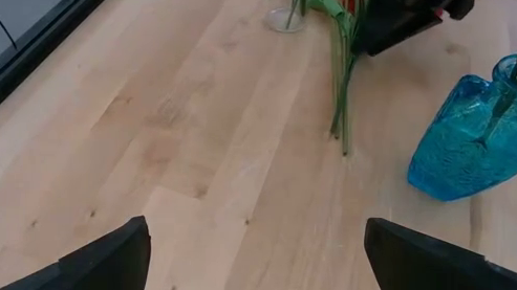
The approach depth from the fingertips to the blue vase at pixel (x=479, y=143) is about 152 mm.
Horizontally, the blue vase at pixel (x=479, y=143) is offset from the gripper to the right.
